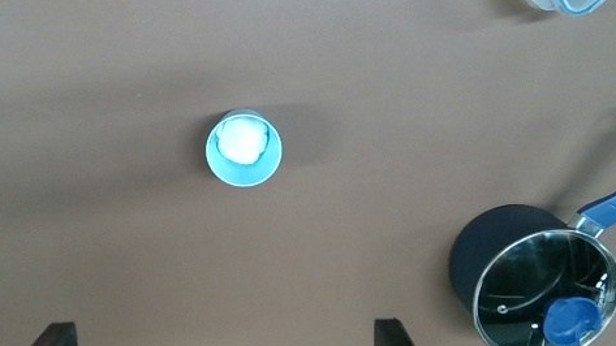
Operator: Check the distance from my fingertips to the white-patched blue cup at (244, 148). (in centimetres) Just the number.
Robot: 41.5
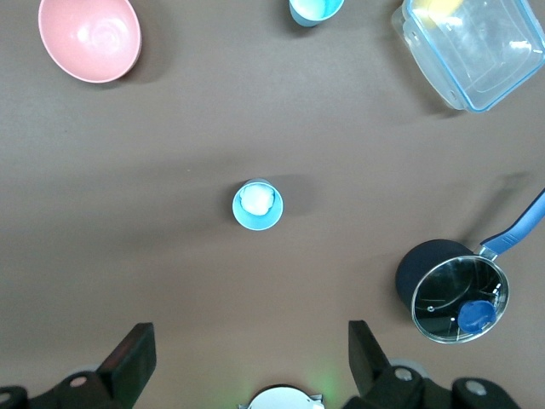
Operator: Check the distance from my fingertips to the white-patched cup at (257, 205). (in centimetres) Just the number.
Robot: 40.8
